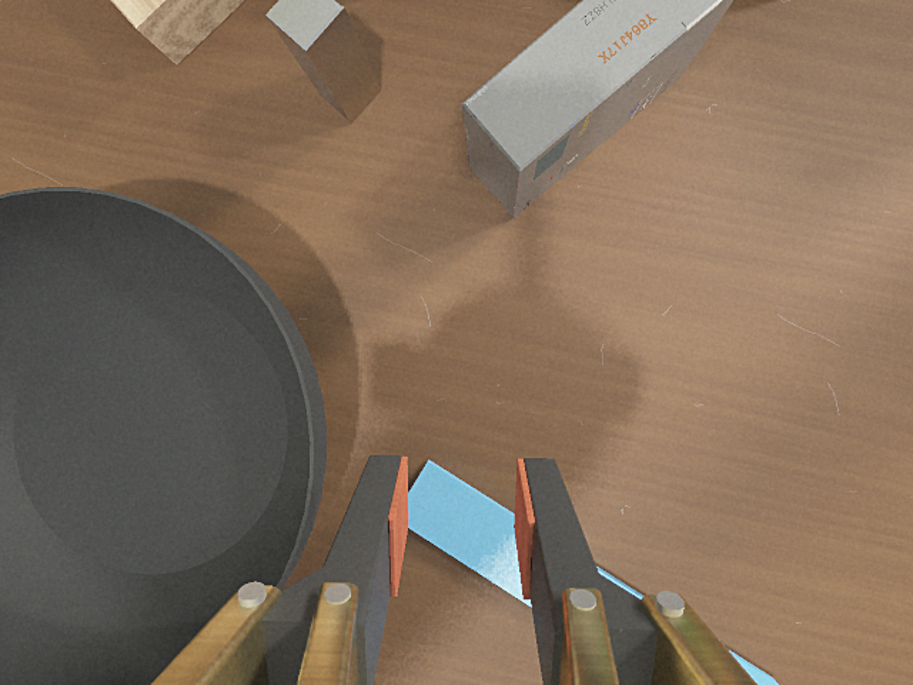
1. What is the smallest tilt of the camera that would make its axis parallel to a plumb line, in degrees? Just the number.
4
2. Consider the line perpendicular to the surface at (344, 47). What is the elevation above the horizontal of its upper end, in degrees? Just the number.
0
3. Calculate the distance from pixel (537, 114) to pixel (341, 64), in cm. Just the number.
8.1
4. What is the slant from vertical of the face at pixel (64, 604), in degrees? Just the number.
43
